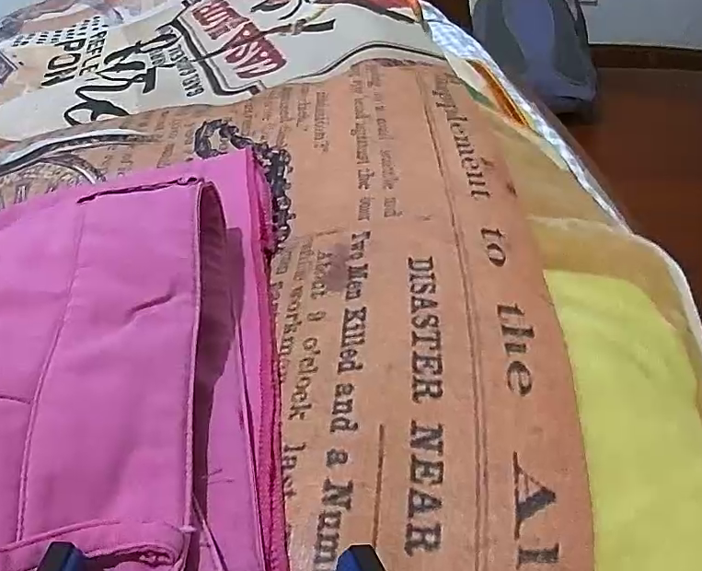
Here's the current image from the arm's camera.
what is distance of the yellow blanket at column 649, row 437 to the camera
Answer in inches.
6.3 in.

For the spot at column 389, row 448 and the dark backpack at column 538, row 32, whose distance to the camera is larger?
The more distant is the dark backpack at column 538, row 32.

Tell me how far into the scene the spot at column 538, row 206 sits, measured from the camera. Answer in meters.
Close to 0.263 m.

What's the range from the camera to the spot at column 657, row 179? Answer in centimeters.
118.7 cm from the camera.

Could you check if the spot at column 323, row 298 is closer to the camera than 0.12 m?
no

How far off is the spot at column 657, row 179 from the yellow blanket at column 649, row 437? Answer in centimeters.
Around 124.7 cm, point to point.

